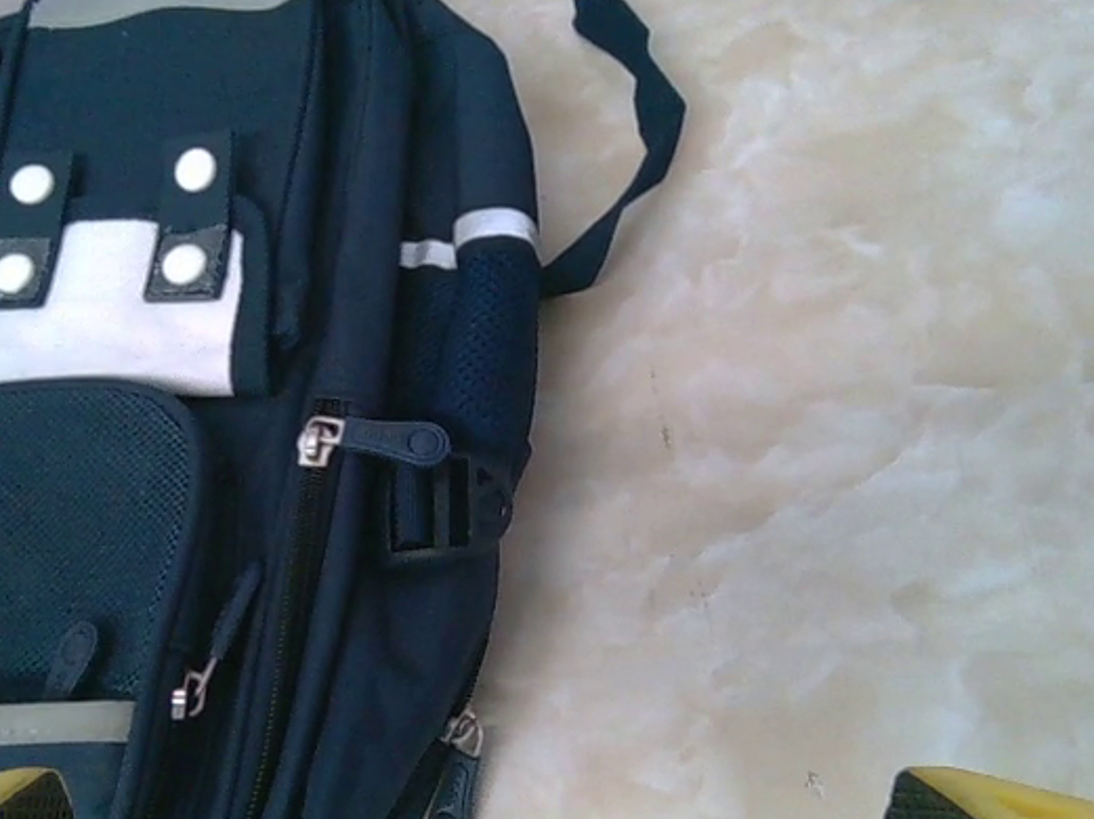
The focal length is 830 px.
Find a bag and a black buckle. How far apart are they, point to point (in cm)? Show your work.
Bag: pixel (177, 280), depth ≈ 25.4 cm
Black buckle: pixel (448, 511), depth ≈ 23.2 cm
Difference across the image ≈ 11.0 cm
Depth difference = 25.4 − 23.2 = 2.2 cm
Straight-line distance = √(difference across the image² + depth difference²) = √(11.0² + 2.2²) = 11.2 cm
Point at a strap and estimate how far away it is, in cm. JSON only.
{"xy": [603, 22], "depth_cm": 34.6}
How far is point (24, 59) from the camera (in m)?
0.303
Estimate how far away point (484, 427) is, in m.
0.239
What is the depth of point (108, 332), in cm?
25.3
